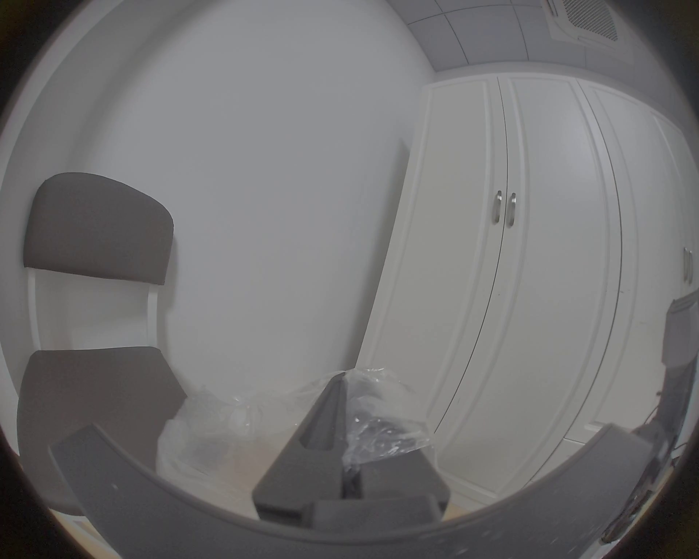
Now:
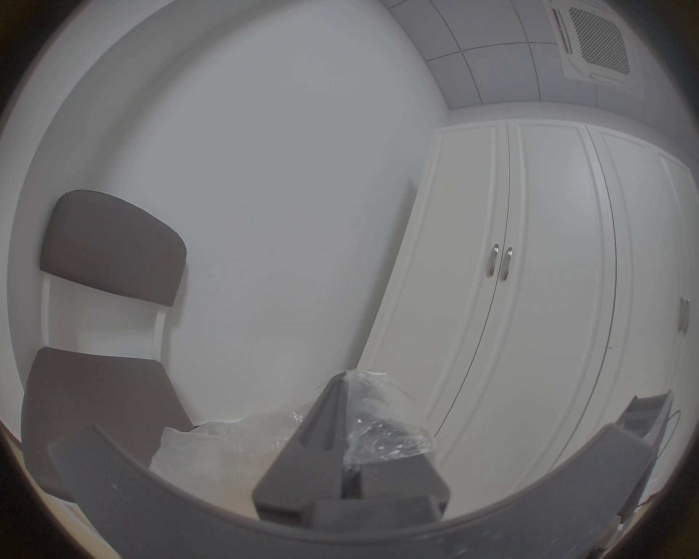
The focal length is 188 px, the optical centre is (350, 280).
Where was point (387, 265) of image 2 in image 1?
[386, 229]
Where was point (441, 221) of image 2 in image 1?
[439, 174]
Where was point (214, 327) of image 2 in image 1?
[211, 305]
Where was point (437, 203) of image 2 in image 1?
[433, 157]
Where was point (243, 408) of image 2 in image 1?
[252, 390]
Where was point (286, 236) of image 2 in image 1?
[278, 200]
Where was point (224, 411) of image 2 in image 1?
[233, 395]
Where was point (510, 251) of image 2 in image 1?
[514, 198]
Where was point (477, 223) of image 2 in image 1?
[476, 173]
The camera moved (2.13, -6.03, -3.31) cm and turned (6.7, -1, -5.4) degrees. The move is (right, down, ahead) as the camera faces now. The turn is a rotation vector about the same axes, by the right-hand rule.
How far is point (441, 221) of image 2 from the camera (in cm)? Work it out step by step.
Same point in image 1: (439, 174)
Lens distortion: too large to triangulate
Estimated depth ≈ 68.1 cm
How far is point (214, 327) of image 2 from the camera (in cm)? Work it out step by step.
Same point in image 1: (211, 305)
Lens distortion: too large to triangulate
Estimated depth ≈ 52.2 cm
